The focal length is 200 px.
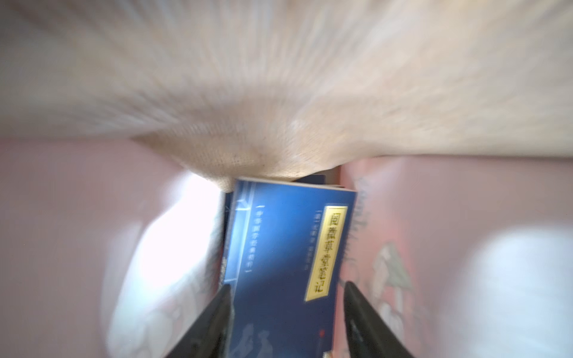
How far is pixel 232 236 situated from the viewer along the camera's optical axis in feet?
0.407

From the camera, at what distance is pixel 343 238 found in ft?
0.571

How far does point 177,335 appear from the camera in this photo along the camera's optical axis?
0.447 feet

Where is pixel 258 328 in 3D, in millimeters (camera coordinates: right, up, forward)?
(-20, -101, 144)

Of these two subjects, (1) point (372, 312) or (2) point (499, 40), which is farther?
(1) point (372, 312)

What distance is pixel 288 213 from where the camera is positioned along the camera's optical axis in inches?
5.57

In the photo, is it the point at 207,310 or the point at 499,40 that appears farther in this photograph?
the point at 207,310

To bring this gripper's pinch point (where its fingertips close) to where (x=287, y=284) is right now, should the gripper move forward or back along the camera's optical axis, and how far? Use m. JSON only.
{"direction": "forward", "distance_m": 0.057}

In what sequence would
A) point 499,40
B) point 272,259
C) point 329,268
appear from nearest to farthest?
point 499,40
point 272,259
point 329,268

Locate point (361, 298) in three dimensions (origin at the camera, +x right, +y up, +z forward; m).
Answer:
(0.030, -0.045, 0.080)

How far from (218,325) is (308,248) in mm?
91

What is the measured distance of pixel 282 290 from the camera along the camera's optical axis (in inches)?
5.91

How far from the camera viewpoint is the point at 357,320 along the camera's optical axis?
0.075m

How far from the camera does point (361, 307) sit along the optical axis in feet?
0.248

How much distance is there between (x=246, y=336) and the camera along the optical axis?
0.459 ft

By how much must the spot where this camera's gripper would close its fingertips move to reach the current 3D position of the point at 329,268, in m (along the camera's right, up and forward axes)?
(0.037, -0.022, 0.077)

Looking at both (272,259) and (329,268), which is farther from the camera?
(329,268)

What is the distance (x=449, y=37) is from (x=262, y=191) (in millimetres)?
106

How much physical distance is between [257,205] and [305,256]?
0.194 ft

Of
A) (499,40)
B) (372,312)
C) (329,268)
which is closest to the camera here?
(499,40)

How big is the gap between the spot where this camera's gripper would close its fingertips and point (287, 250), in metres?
0.051

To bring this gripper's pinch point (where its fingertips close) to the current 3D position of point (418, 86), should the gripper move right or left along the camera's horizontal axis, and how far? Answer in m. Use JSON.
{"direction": "right", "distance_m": 0.036}

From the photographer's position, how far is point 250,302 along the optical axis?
5.42 inches

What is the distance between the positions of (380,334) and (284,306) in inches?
4.15

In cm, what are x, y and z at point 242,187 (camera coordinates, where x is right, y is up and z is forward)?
(-2.7, -0.5, 12.2)

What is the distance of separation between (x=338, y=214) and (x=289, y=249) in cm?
5.0

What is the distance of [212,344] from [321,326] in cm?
13.9
